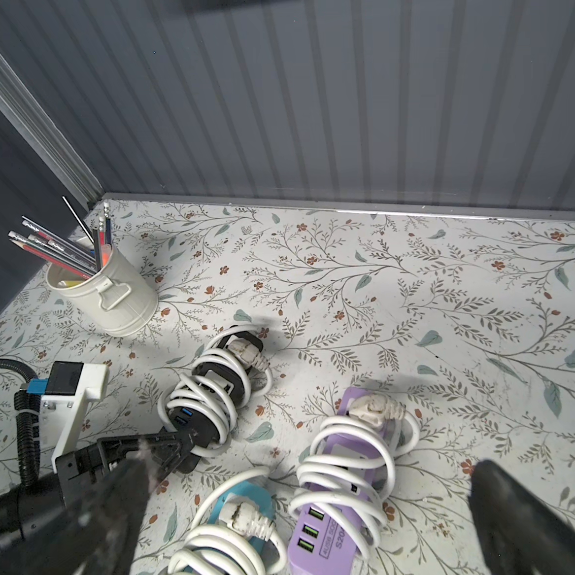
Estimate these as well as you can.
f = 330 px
Prompt: Can you see if the pencil cup is left of the fingertips?
A) No B) Yes
Response: B) Yes

Prompt: In the direction the gripper is pointing, how far off is the pencil cup?
A) 13 in B) 24 in
Response: A) 13 in

Prompt: Need to align with the purple power strip: what's my horizontal and vertical correction?
A) right: 0 in; down: 7 in B) right: 0 in; up: 7 in
Response: A) right: 0 in; down: 7 in

Prompt: How far does the hand have to reach forward to get level with the purple power strip?
A) 3 in B) 2 in
Response: A) 3 in

